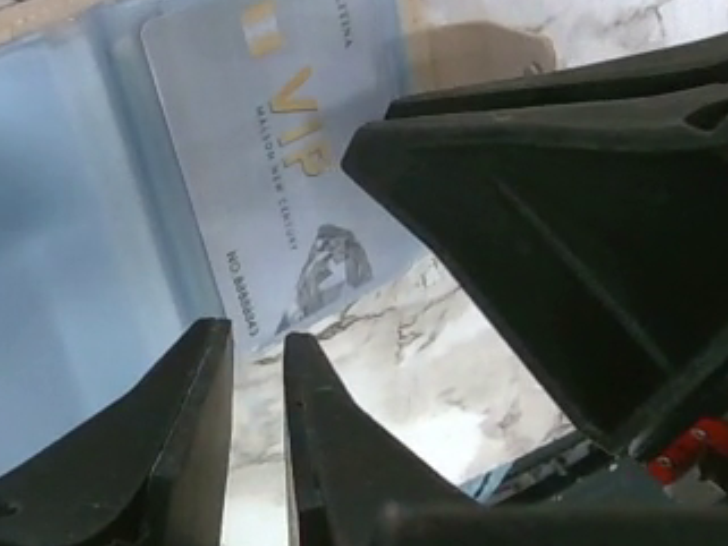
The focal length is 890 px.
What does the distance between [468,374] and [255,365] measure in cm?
9.0

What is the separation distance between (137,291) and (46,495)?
0.428 feet

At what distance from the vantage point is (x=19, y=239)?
0.588 feet

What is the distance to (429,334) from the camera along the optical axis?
0.278m

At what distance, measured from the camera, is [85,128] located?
18.1 cm

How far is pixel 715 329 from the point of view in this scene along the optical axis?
150 millimetres

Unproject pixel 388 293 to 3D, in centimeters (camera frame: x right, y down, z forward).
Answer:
(0.7, 0.6, 26.2)

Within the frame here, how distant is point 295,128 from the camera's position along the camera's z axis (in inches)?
8.35

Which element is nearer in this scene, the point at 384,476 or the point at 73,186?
the point at 384,476

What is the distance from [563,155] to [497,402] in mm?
172

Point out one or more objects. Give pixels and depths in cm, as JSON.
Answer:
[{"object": "pale VIP credit card", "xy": [282, 118], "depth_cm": 20.9}]

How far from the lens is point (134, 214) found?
0.643 ft

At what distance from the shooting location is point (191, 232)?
0.207 meters

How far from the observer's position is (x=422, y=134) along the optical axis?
0.175 m

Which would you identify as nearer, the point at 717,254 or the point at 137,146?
the point at 717,254

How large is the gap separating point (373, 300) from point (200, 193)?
0.238 ft

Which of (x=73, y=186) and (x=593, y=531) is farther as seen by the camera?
(x=73, y=186)

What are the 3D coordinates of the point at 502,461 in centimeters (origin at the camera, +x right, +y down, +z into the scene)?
(5.0, 6.8, 33.1)
